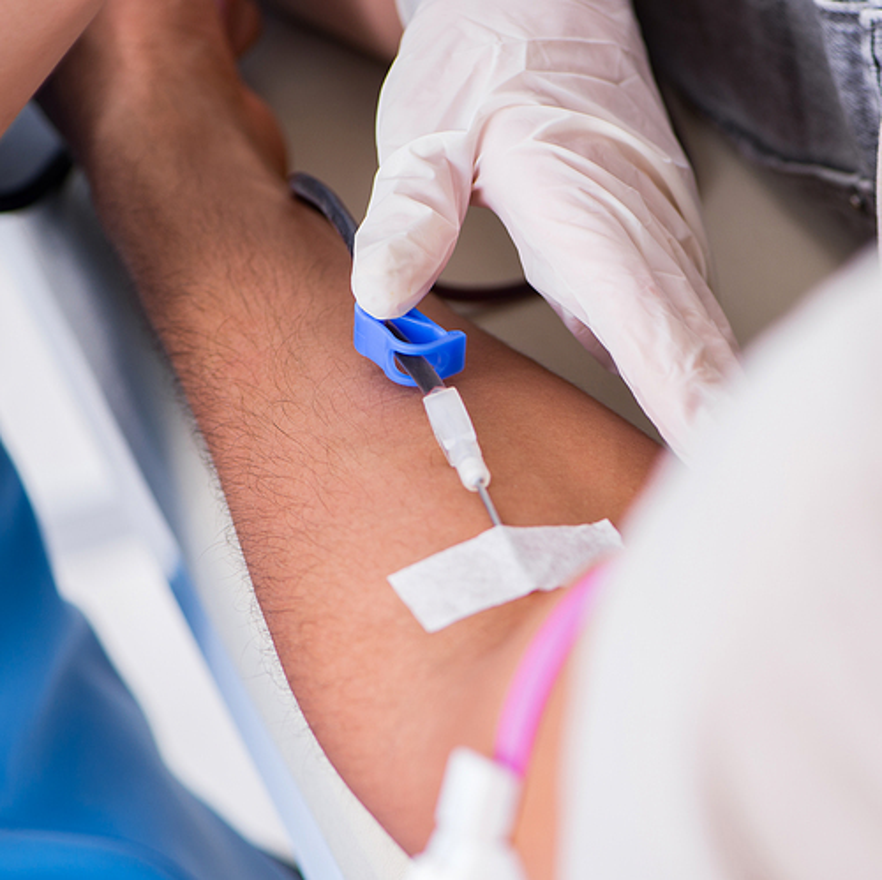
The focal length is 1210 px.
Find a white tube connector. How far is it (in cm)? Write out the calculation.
Pixel: (457, 436)
Edge pixels: (436, 390), (477, 491)
Apparent size = sqrt((477 - 436)^2 + (491 - 390)^2) = 109 px
Actual size: about 2.9 cm
Distance = focal length * actual size / apparent size = 1210 * 2.9 / 109 = 32.2 cm
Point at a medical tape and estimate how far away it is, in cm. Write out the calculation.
Pixel: (500, 568)
Edge pixels: (401, 598), (618, 533)
Apparent size = sqrt((618 - 401)^2 + (598 - 533)^2) = 227 px
Actual size: about 5.7 cm
Distance = focal length * actual size / apparent size = 1210 * 5.7 / 227 = 30.4 cm
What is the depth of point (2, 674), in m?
0.425
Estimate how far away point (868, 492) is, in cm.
20.4
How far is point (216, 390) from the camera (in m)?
0.381
